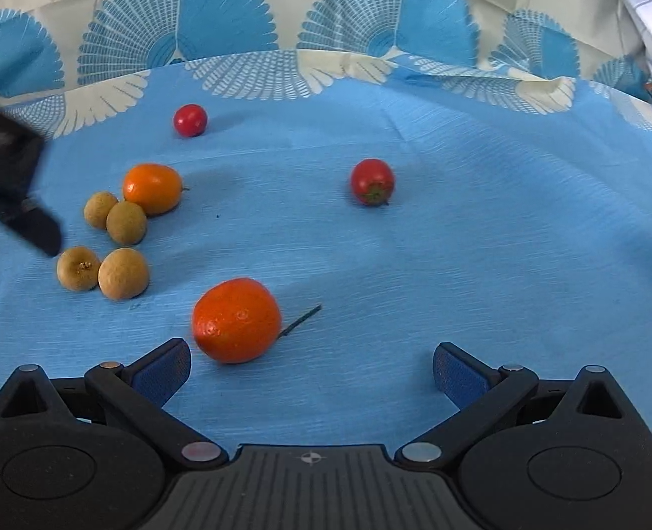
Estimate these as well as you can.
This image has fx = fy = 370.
Along the viewing direction, how far away is the mandarin at (237, 321)?
~13.5 centimeters
What's the camera's distance to the tomato at (372, 181)?
~22.3 centimeters
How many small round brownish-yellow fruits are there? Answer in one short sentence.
There are four small brownish-yellow fruits.
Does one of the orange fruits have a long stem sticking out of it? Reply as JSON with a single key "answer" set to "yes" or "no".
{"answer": "yes"}
The spot at pixel (374, 208) is how far from the camera?
~22.6 centimeters
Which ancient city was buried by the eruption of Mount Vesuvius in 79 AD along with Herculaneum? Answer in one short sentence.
The city was Pompeii.
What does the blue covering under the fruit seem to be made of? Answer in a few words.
Thin woven fabric
